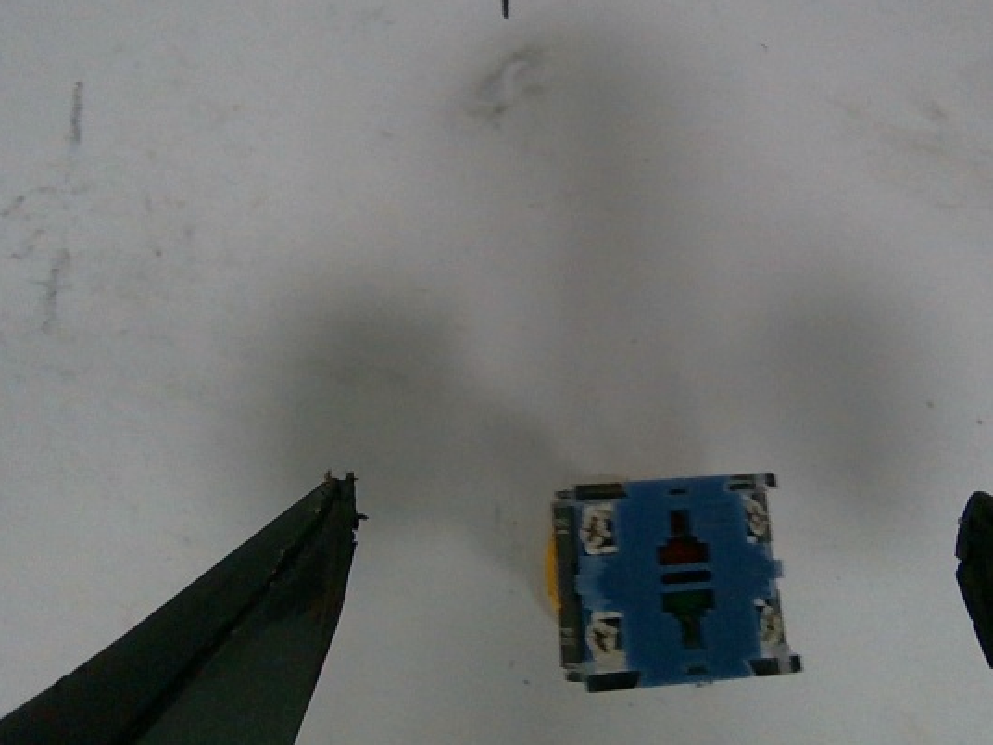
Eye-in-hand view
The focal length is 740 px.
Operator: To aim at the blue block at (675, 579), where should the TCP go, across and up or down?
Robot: right: 0 cm and down: 2 cm
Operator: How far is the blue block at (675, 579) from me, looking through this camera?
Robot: 11 cm
